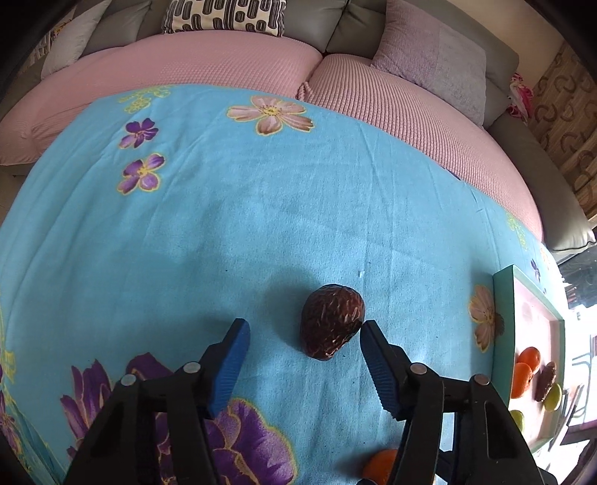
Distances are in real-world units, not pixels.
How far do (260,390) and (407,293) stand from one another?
0.402 ft

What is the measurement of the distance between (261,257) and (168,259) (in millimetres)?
59

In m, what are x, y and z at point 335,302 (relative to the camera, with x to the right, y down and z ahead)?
(0.017, 0.020, 0.117)

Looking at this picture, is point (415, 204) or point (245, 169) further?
point (415, 204)

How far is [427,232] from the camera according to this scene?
0.623 feet

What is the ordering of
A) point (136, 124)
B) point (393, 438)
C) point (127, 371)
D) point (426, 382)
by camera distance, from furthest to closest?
point (136, 124) → point (393, 438) → point (127, 371) → point (426, 382)

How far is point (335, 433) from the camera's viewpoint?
0.11 m

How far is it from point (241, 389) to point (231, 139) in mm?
188

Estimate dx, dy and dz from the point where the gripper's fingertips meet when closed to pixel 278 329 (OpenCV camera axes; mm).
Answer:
(-13, 3, -4)

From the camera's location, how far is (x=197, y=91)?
0.621 ft

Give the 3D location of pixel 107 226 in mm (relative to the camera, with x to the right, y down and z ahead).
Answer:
(-137, -26, 116)

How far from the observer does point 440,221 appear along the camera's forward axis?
0.666ft

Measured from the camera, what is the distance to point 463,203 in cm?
23.3

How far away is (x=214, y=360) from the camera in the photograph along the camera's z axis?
79 mm

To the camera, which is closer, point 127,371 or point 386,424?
point 127,371

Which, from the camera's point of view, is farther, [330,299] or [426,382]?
[330,299]

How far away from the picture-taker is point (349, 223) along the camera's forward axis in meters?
0.17

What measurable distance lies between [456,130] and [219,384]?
0.56 meters

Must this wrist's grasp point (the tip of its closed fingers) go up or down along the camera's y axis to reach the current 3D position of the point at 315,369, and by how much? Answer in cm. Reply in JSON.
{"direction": "down", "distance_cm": 2.6}

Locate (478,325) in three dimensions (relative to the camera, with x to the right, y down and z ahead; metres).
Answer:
(0.169, 0.060, 0.167)

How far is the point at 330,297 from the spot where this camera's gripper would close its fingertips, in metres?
0.03

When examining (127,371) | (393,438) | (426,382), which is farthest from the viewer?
(393,438)

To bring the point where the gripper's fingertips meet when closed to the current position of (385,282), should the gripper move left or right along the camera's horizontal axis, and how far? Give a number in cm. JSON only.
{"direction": "right", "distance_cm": 6.0}

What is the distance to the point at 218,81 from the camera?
248 mm

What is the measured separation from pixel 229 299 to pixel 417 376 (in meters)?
0.10

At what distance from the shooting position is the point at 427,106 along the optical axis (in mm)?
354

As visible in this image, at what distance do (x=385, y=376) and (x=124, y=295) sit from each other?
145mm
